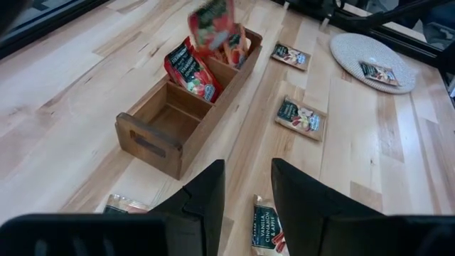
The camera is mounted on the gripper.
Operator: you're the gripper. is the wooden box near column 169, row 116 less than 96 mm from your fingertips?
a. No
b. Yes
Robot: a. No
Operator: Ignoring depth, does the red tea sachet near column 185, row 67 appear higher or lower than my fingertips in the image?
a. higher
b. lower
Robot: a. higher
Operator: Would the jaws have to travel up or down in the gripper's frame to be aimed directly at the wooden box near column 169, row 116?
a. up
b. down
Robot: b. down
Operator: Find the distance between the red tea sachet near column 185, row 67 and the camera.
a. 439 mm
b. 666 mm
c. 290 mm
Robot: c. 290 mm
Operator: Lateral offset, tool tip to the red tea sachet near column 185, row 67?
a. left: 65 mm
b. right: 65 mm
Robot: a. left: 65 mm
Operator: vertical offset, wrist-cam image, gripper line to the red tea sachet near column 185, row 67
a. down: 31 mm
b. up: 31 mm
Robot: b. up: 31 mm
